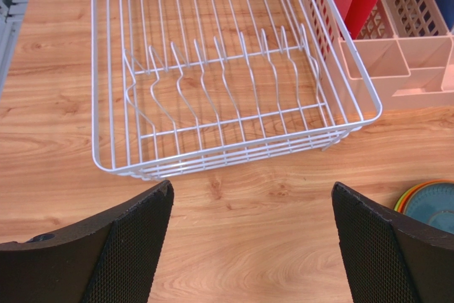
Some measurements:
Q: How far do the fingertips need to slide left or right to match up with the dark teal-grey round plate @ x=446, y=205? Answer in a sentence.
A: The lateral move that lines the hand up with the dark teal-grey round plate @ x=446, y=205 is 25.8 cm to the right.
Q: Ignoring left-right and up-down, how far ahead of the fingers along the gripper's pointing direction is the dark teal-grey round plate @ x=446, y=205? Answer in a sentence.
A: Ignoring sideways offset, the dark teal-grey round plate @ x=446, y=205 is ahead of the fingertips along the gripper's pointing direction by 10.0 cm.
